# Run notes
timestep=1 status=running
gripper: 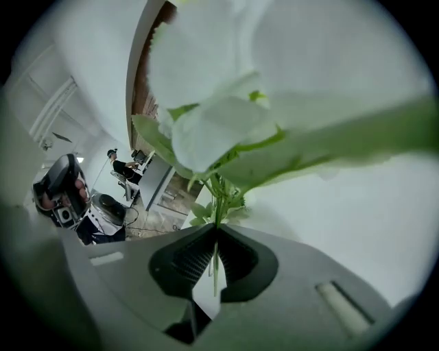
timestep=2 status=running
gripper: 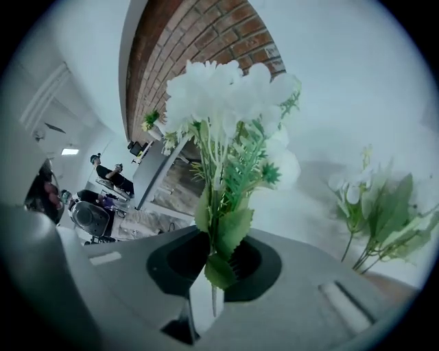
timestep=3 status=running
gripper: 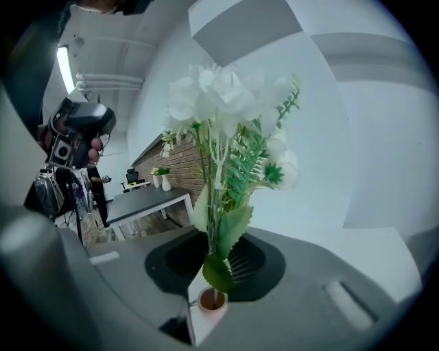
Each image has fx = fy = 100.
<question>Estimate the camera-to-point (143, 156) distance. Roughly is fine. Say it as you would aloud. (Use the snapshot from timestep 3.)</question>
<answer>Two thousand two hundred eighteen millimetres</answer>
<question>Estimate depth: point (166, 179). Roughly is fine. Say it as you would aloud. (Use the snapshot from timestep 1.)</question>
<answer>Eight hundred thirty-three millimetres</answer>
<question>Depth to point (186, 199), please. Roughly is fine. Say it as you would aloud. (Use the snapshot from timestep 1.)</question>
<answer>One thousand eight hundred ninety-four millimetres</answer>
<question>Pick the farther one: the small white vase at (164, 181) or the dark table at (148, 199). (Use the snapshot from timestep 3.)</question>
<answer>The small white vase</answer>
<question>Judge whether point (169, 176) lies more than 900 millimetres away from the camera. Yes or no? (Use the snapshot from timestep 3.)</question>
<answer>Yes</answer>
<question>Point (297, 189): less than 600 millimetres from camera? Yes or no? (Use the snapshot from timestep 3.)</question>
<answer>Yes</answer>
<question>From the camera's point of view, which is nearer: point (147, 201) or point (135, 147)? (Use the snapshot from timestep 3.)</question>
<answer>Point (147, 201)</answer>
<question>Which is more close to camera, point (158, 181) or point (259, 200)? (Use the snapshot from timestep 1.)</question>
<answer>Point (259, 200)</answer>
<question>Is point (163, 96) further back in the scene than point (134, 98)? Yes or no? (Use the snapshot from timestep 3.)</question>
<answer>No</answer>
